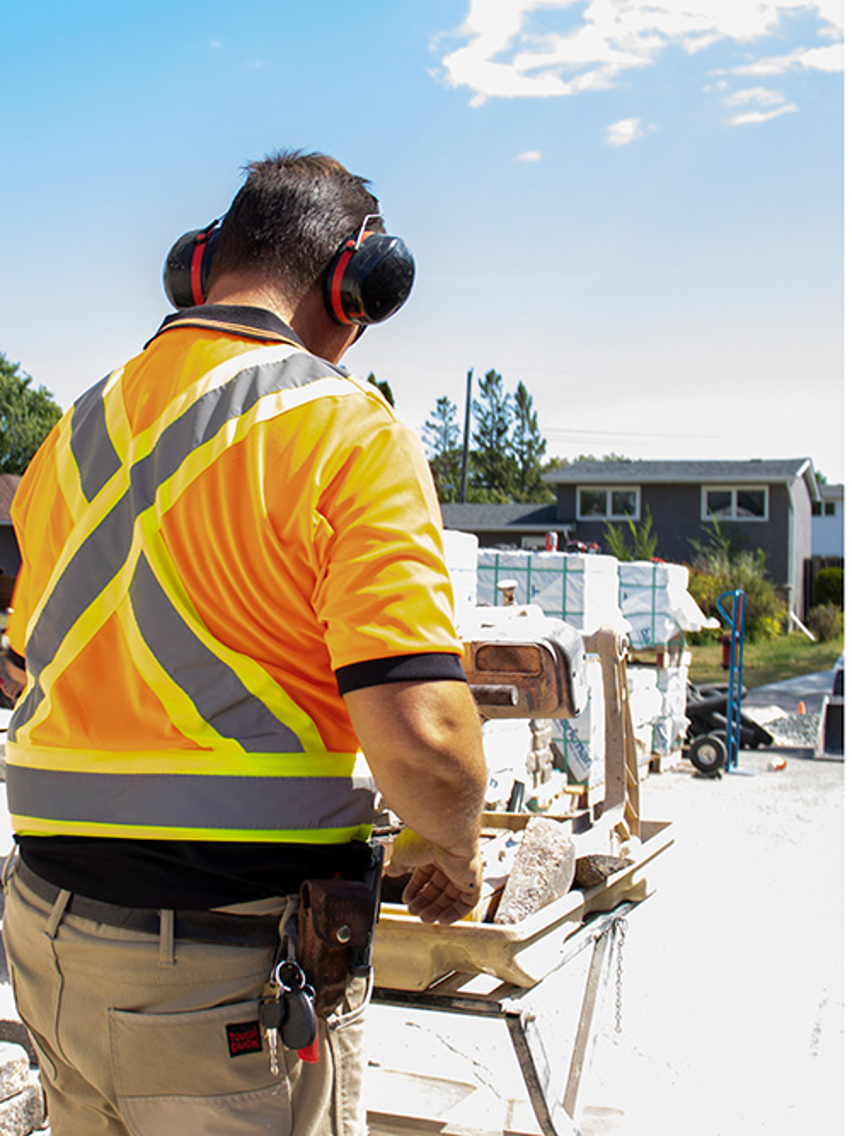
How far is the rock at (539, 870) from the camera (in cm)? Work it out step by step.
Edges: (550, 819), (515, 923)
Real size ≈ 26.3 cm
Size in pixels = √((550 − 515)² + (923 − 819)²) = 110 px
Focal length ≈ 1300 px
Depth = focal length × real size / size in pixels = 1300 × 26.3 / 110 = 310.8 cm
